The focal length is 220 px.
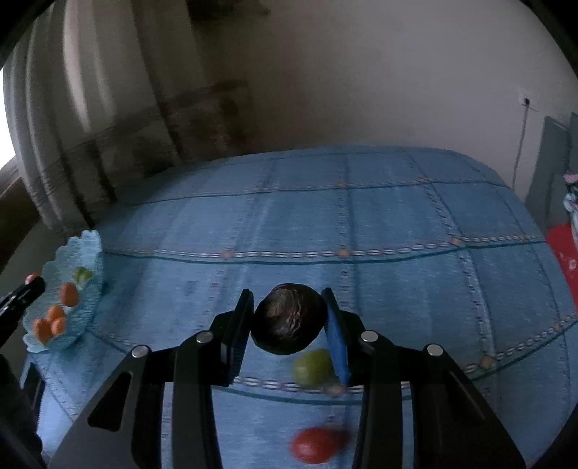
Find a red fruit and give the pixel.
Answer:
(318, 446)

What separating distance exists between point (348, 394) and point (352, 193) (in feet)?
0.786

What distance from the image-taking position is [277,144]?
1.075 metres

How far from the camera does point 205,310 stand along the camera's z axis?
19.7 centimetres

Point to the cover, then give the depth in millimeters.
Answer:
[397, 224], 229 millimeters

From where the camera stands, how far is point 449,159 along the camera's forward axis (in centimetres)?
31.8

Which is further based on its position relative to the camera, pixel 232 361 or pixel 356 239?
pixel 356 239

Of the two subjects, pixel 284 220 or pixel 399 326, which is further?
pixel 284 220

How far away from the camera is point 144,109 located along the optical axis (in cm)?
43.3

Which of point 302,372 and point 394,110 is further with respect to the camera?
point 394,110

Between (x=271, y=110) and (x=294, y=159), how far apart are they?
2.415 feet

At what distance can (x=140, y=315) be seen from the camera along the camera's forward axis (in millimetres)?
195

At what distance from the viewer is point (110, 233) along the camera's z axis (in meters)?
0.317

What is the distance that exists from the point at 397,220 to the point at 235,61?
107.0 centimetres

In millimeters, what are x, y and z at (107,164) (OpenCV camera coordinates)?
(-420, -171, 369)

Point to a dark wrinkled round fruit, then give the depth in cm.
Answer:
(287, 318), 9.7 cm

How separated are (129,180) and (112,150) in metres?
0.100

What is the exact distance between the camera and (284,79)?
0.842 m

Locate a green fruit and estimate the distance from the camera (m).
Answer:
(313, 366), 0.127 m

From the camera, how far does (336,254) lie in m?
0.219

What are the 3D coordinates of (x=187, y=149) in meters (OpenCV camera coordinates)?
(-0.327, -0.292, 0.636)
